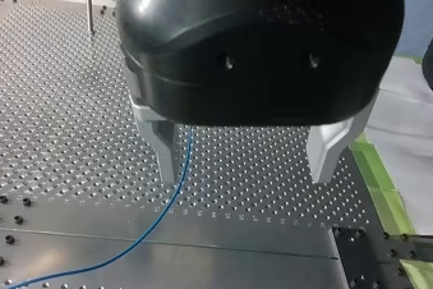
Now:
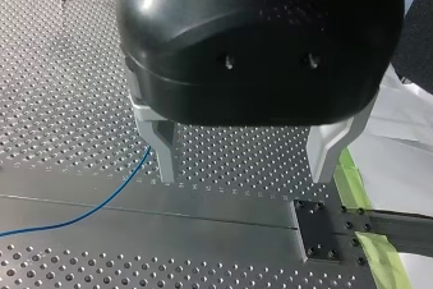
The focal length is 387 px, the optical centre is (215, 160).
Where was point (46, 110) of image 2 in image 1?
[78, 143]
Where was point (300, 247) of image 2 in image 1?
[342, 278]
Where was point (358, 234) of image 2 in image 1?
[403, 262]
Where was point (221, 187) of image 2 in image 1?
[254, 215]
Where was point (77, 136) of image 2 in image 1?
[109, 168]
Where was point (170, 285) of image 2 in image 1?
out of view
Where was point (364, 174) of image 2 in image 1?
[405, 197]
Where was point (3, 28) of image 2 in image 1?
[35, 64]
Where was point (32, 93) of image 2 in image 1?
[64, 127]
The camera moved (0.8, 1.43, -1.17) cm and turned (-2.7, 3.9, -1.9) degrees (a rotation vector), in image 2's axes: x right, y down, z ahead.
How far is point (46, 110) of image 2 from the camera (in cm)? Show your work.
In image 1: (78, 143)
Lens distortion: small
Corrected for the turn = (78, 143) rotated by (2.7, -3.9, 1.9) degrees = (48, 119)
Disparity in y = 119 - 110 = 9 px, too small to triangulate
Estimated depth ~ 60.2 cm
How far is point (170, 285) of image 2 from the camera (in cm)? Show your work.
In image 1: out of view, so can't triangulate
Estimated depth ~ 44.6 cm
